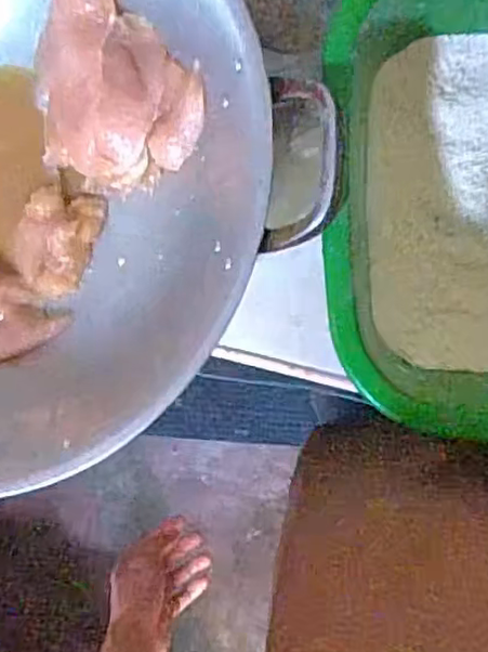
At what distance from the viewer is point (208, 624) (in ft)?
4.670

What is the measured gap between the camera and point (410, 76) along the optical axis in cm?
49.5

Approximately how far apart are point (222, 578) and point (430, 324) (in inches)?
42.79

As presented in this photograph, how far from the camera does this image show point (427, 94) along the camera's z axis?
50.1cm

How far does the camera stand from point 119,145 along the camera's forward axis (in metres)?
0.498

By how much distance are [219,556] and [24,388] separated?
3.387ft

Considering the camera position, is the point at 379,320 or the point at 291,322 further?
the point at 291,322

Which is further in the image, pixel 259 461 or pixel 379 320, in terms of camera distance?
pixel 259 461

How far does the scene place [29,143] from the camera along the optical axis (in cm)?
55.6

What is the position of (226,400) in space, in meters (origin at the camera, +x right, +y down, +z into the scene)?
(-0.014, 0.062, 0.567)

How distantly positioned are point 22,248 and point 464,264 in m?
0.347

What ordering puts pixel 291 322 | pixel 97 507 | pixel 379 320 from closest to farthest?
pixel 379 320, pixel 291 322, pixel 97 507

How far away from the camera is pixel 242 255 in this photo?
424 millimetres

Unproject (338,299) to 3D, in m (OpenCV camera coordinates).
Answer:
(0.058, -0.017, 0.423)

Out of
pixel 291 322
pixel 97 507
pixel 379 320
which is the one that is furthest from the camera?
pixel 97 507

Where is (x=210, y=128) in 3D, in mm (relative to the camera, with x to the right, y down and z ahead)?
(-24, -139, 477)

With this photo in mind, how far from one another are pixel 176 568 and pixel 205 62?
50.1 cm

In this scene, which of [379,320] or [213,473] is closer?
[379,320]

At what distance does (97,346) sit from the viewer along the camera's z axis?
0.510 m

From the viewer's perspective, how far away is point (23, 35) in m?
0.538

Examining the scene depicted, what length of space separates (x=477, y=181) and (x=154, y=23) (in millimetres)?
267

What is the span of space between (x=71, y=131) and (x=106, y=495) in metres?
1.033

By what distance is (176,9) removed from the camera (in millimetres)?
464
